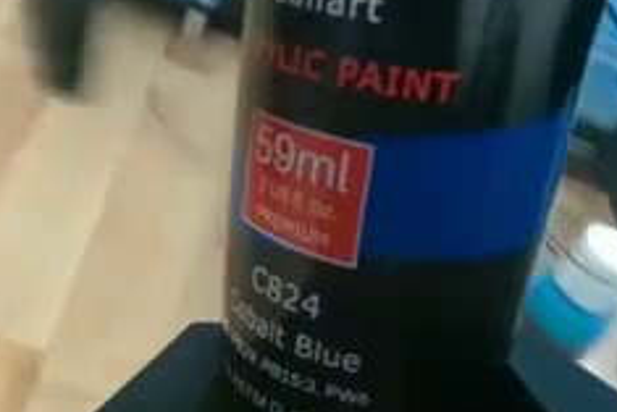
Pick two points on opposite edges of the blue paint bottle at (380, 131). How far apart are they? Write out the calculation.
Real size ≈ 3.0 cm
Opposite edges: (241, 115), (562, 152)
Size in pixels = sqrt((562 - 241)^2 + (152 - 115)^2) = 323 px
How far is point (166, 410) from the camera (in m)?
0.078
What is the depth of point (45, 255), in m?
0.351
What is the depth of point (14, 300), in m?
0.327
